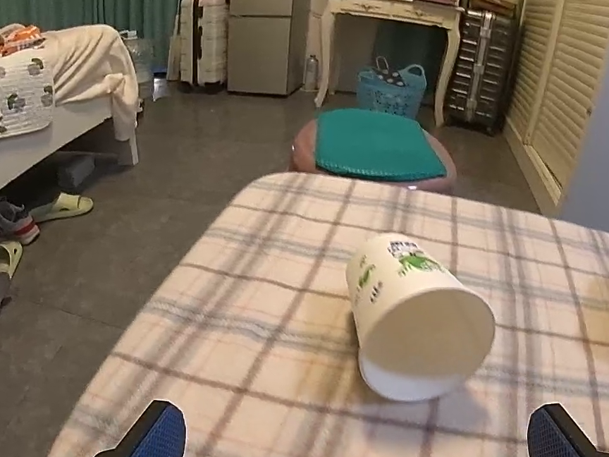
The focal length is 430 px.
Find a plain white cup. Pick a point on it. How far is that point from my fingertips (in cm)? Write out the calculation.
Where the fingertips would meet: at (354, 398), depth ≈ 13.1 cm
Plain white cup: at (427, 331), depth ≈ 20.3 cm
Forward = object depth − fingertip depth = 20.3 − 13.1 = 7.2 cm
Right of the fingertips ≈ 3.5 cm
Down from the fingertips ≈ -1.3 cm
Straight-line distance = √(forward² + right² + down²) = √(7.2² + 3.5² + (-1.3)²) = 8.1 cm
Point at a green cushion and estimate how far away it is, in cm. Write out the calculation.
Position in the image: (357, 144)
Edge pixels: (316, 138), (435, 152)
Apparent size = √((435 − 316)² + (152 − 138)²) = 120 px
True size ≈ 18.3 cm
Depth = focal length × true size ÷ apparent size = 430 × 18.3 ÷ 120 = 65.6 cm
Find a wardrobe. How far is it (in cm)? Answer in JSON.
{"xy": [545, 137], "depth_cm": 170.5}
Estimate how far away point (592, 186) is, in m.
1.271
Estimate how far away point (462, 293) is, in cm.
19.4
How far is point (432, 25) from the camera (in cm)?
213.3
